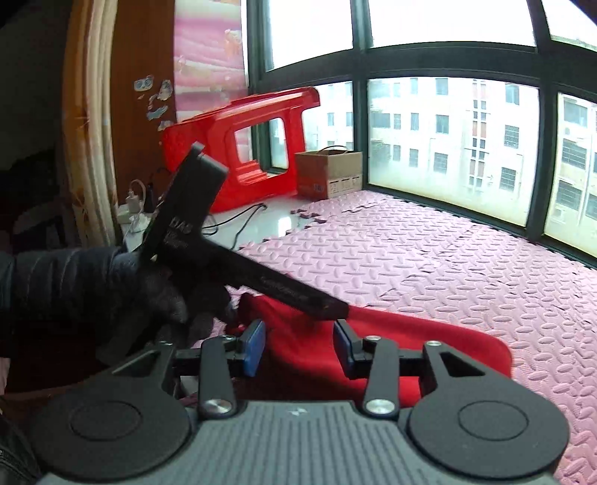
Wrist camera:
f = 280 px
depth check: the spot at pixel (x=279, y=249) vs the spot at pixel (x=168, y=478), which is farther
spot at pixel (x=279, y=249)
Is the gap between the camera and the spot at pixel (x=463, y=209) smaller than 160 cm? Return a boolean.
true
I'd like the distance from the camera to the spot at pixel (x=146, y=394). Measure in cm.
5.5
